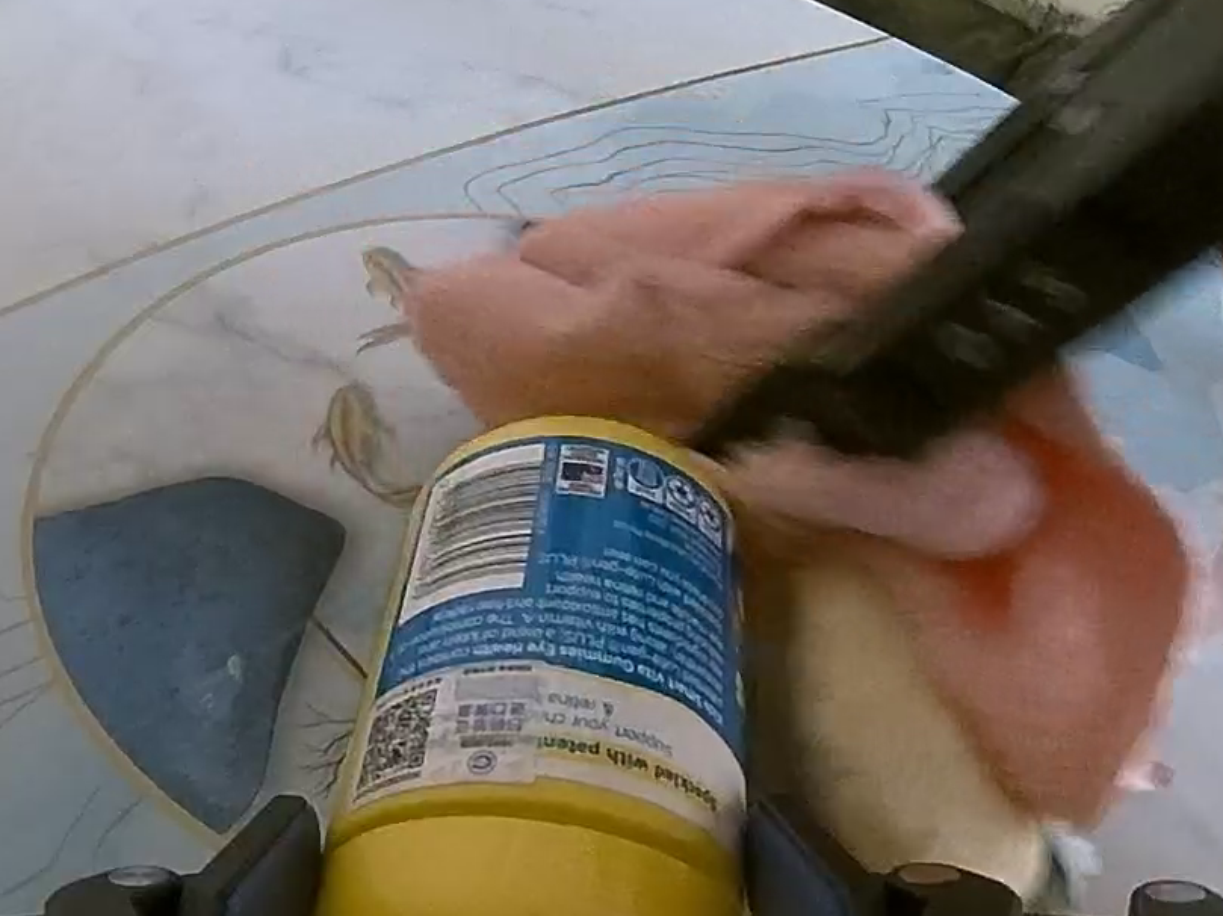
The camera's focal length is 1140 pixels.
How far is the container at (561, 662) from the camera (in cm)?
14.7
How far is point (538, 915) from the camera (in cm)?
12.1
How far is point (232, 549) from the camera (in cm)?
25.0
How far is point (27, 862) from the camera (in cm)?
18.9
